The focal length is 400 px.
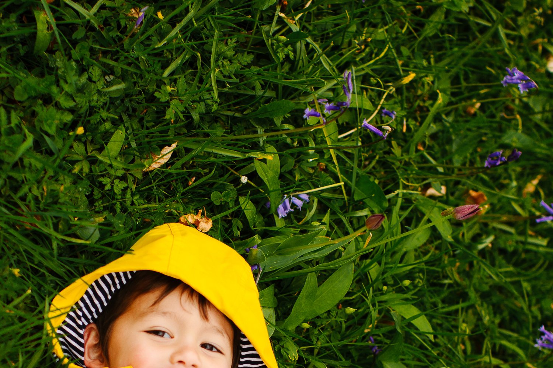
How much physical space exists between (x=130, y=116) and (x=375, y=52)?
1.64 metres

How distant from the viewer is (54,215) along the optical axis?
5.92 feet

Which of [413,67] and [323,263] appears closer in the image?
[323,263]

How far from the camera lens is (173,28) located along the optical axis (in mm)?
2143

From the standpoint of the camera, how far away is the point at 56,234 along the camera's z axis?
5.93 ft

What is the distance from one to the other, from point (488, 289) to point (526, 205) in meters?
0.71

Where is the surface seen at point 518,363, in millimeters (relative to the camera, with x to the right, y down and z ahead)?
(1710, 1268, 2799)

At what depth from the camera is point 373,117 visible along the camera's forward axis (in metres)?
2.59

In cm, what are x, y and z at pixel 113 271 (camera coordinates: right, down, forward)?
(-71, 38, 173)

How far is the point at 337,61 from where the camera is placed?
239 centimetres

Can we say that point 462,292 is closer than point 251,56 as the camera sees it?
No

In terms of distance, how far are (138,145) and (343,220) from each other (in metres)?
1.26

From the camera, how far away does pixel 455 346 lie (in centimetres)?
267

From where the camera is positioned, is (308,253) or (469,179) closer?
(308,253)

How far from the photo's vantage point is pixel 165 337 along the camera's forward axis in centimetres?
170

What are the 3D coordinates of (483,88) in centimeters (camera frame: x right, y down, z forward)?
(160, -75, 308)

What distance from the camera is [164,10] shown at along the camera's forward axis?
212cm

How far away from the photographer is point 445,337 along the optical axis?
2668mm

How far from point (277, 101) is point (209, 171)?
0.55 metres

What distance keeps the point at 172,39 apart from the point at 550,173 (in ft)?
10.0

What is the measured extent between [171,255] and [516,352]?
8.77 ft
